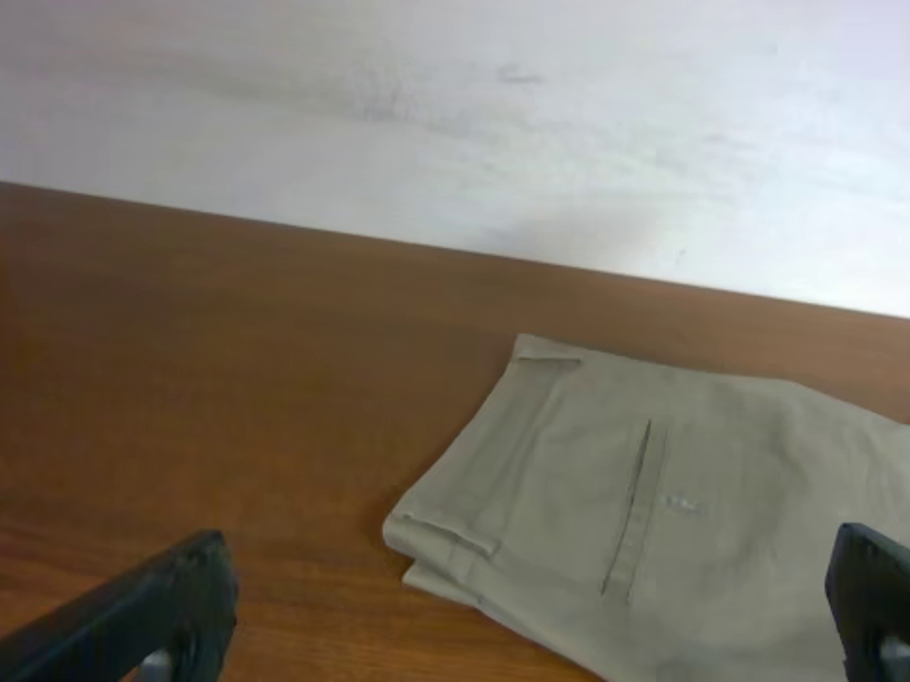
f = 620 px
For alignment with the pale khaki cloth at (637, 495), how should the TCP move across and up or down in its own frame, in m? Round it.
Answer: right 0.06 and down 0.17
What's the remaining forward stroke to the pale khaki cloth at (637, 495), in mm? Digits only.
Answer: 212
